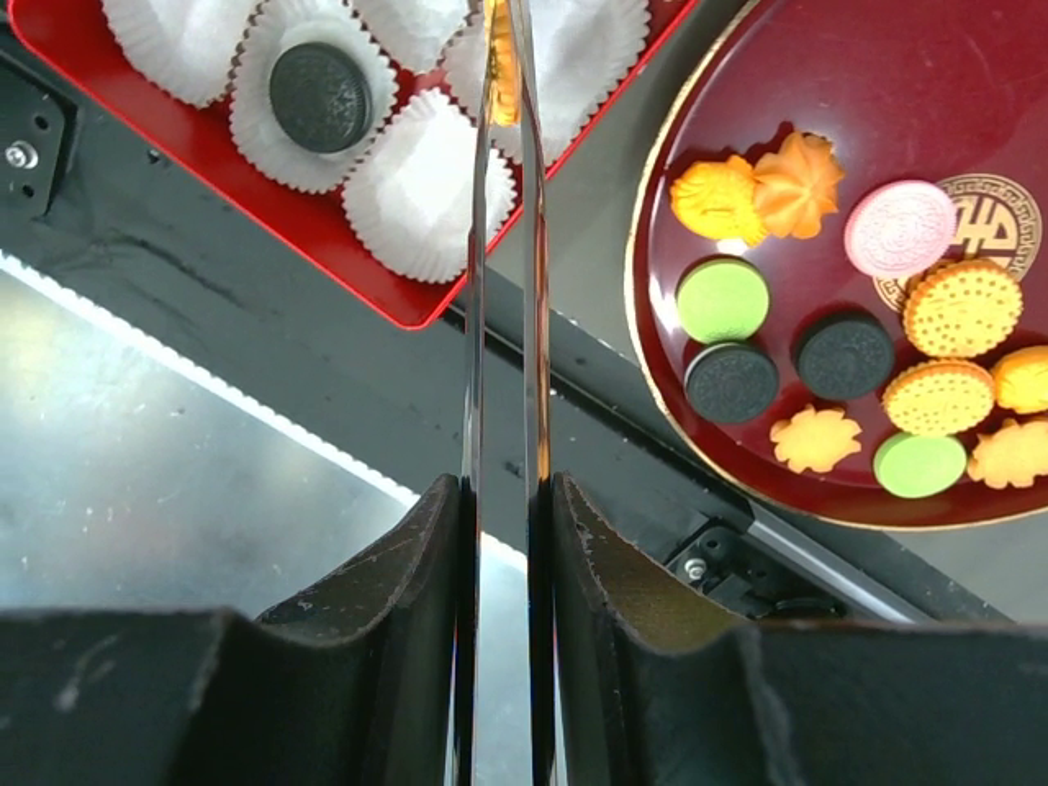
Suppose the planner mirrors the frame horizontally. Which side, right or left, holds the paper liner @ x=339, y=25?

Right.

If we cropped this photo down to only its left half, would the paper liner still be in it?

Yes.

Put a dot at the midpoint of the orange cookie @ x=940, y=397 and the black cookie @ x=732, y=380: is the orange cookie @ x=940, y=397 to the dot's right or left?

Right.

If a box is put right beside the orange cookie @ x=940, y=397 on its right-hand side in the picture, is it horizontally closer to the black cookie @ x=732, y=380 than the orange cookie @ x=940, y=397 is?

No.

